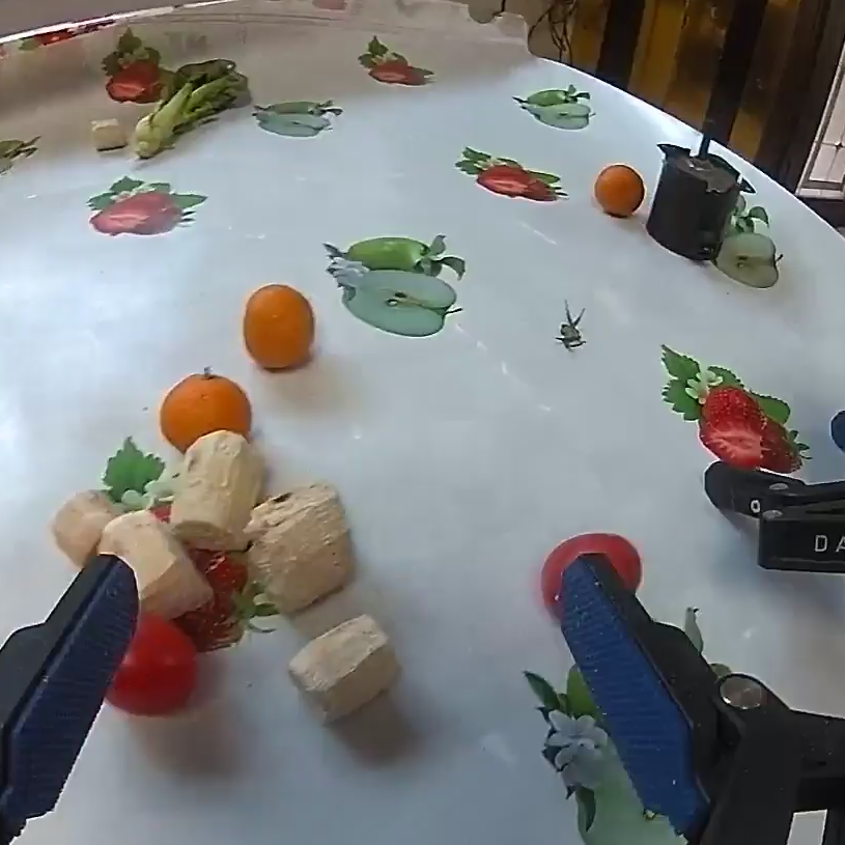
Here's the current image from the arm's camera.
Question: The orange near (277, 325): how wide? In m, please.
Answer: 0.030 m

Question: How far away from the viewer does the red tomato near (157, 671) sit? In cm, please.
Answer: 15.6 cm

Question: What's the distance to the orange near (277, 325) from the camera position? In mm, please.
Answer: 264 mm

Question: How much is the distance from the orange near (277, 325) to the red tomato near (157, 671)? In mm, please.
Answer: 151 mm

